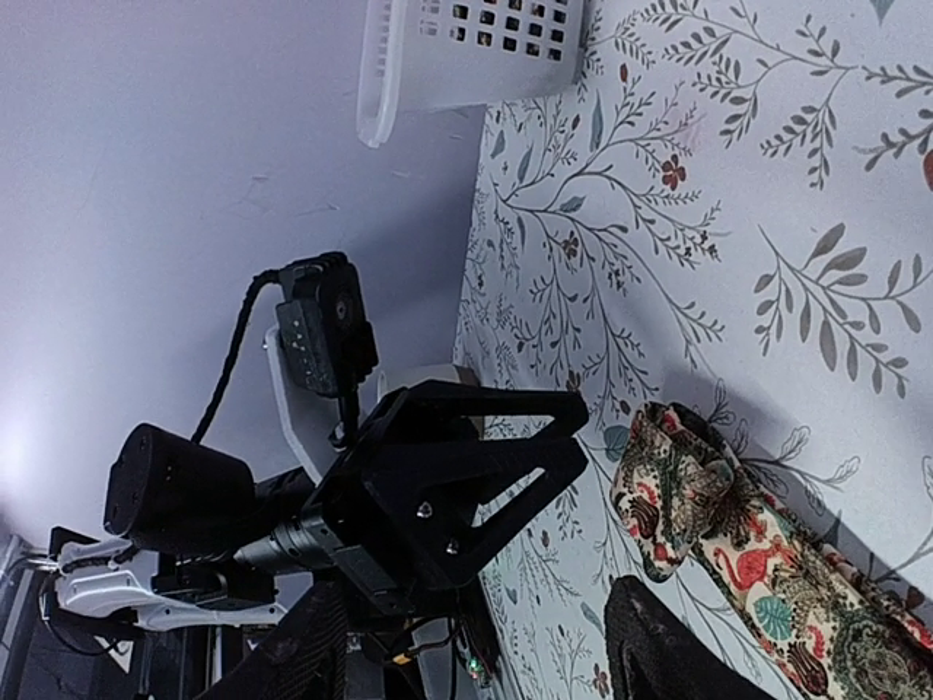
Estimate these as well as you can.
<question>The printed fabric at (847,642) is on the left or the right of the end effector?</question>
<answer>right</answer>
